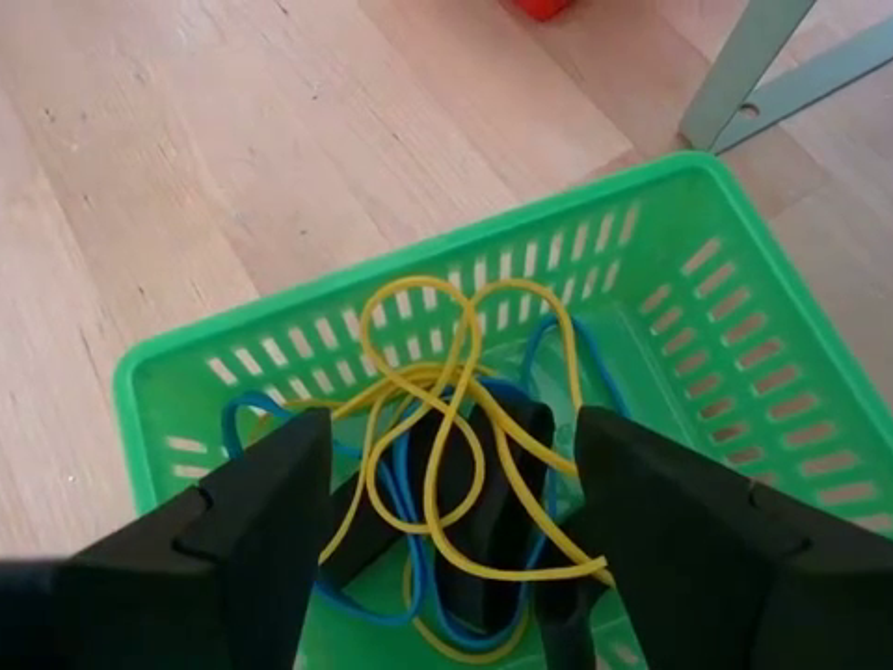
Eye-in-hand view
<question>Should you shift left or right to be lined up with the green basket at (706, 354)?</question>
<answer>Right for the green basket at (706, 354).</answer>
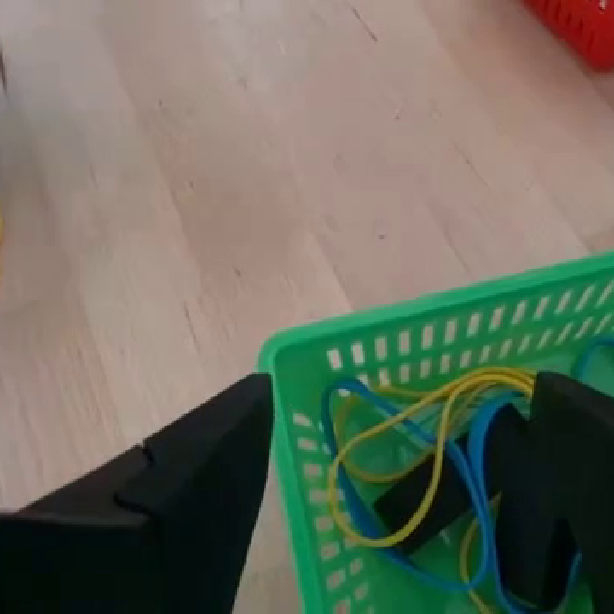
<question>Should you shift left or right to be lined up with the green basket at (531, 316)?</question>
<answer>Right for the green basket at (531, 316).</answer>
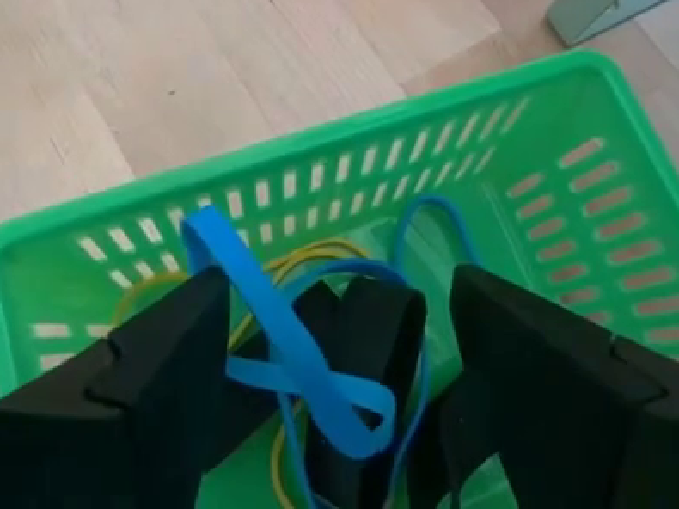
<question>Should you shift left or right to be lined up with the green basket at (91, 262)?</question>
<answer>Left for the green basket at (91, 262).</answer>
